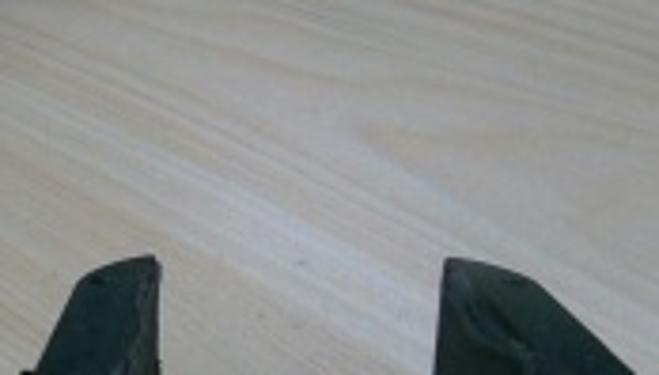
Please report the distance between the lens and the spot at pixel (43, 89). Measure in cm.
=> Depth: 25.1 cm.
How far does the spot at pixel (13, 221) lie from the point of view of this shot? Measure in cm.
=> The spot at pixel (13, 221) sits about 21.5 cm away.
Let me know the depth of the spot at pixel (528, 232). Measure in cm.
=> 19.4 cm.
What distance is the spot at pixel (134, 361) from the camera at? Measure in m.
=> It's roughly 0.078 m from the lens.
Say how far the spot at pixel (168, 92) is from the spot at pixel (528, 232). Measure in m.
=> I get 0.110 m.
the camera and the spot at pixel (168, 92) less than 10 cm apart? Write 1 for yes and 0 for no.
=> 0
